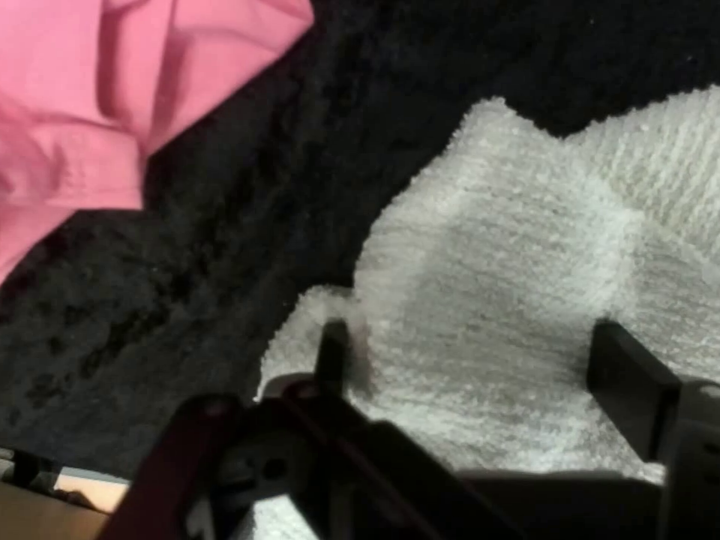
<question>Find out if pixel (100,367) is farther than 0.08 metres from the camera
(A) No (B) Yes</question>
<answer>(B) Yes</answer>
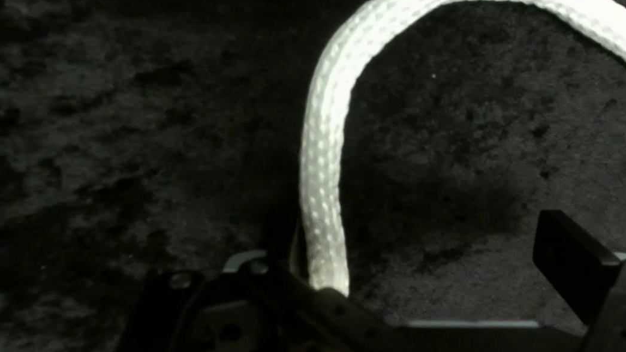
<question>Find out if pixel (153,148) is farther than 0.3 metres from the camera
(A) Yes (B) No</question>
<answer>(B) No</answer>
